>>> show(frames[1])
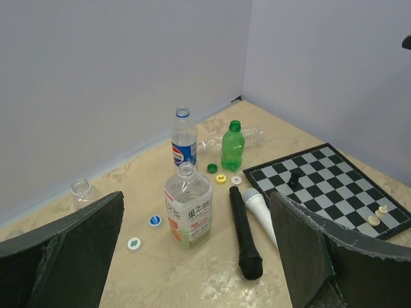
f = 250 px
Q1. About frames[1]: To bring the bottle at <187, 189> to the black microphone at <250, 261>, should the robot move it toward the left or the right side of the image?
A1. Right

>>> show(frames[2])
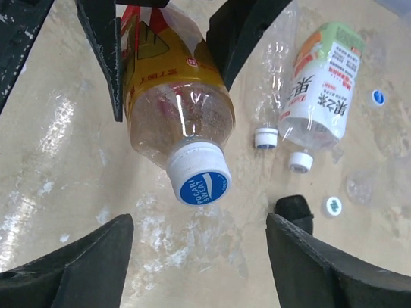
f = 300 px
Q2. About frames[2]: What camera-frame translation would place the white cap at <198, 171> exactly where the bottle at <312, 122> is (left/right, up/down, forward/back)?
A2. Right by 14.5 cm; up by 7.5 cm; forward by 24.6 cm

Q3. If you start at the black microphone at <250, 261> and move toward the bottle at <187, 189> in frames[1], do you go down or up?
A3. Up

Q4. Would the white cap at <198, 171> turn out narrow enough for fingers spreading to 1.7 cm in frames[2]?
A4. No

